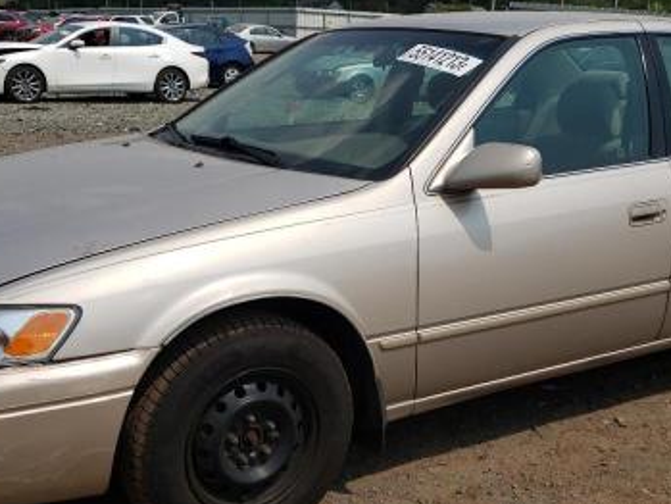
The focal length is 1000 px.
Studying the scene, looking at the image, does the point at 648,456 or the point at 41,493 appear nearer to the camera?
the point at 41,493

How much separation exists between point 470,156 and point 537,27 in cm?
81

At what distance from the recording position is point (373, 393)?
3.23m

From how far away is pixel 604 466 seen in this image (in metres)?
3.75

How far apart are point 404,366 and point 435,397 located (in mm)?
229

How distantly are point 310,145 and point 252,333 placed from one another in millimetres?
908

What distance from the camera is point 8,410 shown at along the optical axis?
2.56m

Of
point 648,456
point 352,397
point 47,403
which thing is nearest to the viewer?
point 47,403

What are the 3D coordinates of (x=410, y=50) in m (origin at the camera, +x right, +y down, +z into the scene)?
(0.28, -0.76, 3.79)

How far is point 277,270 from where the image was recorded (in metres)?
2.94

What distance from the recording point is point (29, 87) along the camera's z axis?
17.7 meters

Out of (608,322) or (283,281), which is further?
(608,322)

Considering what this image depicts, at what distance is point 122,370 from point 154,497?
410mm

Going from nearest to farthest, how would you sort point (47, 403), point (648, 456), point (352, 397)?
point (47, 403), point (352, 397), point (648, 456)

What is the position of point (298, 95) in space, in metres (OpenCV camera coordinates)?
(-0.14, -0.62, 3.94)

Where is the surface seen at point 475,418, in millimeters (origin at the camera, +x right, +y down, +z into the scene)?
(586, 695, 4135)

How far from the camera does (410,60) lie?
3.73 metres

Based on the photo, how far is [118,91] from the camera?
1841cm

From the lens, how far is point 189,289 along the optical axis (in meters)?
2.79

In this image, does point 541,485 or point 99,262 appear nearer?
point 99,262

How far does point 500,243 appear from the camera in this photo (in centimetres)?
337

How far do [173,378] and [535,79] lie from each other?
176cm

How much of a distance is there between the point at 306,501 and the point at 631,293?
1.50 m
